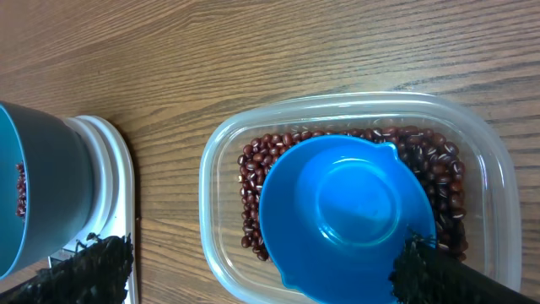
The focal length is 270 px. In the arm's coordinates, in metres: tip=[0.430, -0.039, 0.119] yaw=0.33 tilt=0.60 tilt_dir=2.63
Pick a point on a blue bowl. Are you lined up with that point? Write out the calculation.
Blue bowl: at (343, 207)
Going straight down, the gripper lands at: (326, 206)
Error right in the picture ≈ 0.010 m
Error up in the picture ≈ 0.000 m
Picture right, in the arm's axes = (cos(yaw), sin(yaw)) = (cos(0.33), sin(0.33)) = (0.946, 0.324)
Picture up, in the arm's axes = (-sin(yaw), cos(yaw)) = (-0.324, 0.946)
Move = error right × picture right + error up × picture up = 0.010 × (0.946, 0.324) + 0.000 × (-0.324, 0.946) = (0.009, 0.003) m
New position = tip + move = (0.430, -0.039) + (0.009, 0.003) = (0.439, -0.036) m
Length of the move = √(0.009² + 0.003²) = 0.009 m
Lined up (within 0.02 m)? 0.009 < 0.02, so yes
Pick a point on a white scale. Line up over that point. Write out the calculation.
White scale: at (111, 220)
Going straight down, the gripper lands at: (326, 206)
Error right in the picture ≈ -0.233 m
Error up in the picture ≈ -0.040 m
Picture right, in the arm's axes = (cos(yaw), sin(yaw)) = (cos(0.33), sin(0.33)) = (0.946, 0.324)
Picture up, in the arm's axes = (-sin(yaw), cos(yaw)) = (-0.324, 0.946)
Move = error right × picture right + error up × picture up = -0.233 × (0.946, 0.324) + (-0.040) × (-0.324, 0.946) = (-0.207, -0.113) m
New position = tip + move = (0.430, -0.039) + (-0.207, -0.113) = (0.223, -0.152) m
Length of the move = √((-0.207)² + (-0.113)²) = 0.236 m
Lined up before moving (within 0.02 m)? 0.236 ≥ 0.02, so no
